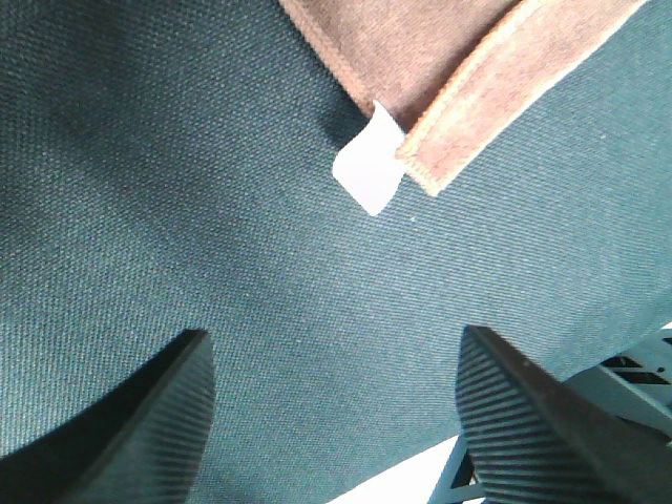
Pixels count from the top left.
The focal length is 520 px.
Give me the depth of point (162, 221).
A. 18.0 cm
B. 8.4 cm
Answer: A
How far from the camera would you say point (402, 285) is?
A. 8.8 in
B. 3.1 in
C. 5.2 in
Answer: A
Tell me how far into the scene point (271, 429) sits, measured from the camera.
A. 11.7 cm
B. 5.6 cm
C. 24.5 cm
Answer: C
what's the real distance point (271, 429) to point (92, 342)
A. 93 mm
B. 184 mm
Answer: A
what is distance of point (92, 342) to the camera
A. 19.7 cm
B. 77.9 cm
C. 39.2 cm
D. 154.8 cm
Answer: A
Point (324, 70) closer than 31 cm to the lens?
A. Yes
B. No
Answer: A
